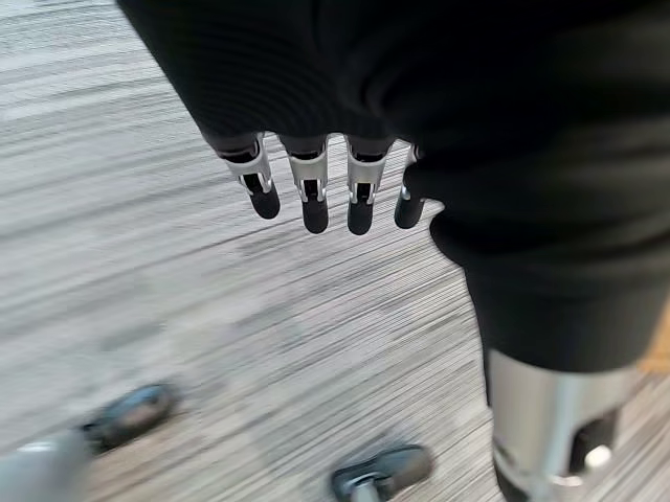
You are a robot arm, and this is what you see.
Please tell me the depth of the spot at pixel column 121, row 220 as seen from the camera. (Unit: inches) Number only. 20.7
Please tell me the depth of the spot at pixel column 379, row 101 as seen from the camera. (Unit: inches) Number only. 2.5
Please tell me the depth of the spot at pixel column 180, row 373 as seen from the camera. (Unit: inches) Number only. 20.3
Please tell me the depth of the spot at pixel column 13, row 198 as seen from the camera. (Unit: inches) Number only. 19.3
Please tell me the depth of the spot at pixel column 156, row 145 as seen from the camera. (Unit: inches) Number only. 21.9
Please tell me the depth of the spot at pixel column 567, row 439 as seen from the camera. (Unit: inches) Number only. 2.8
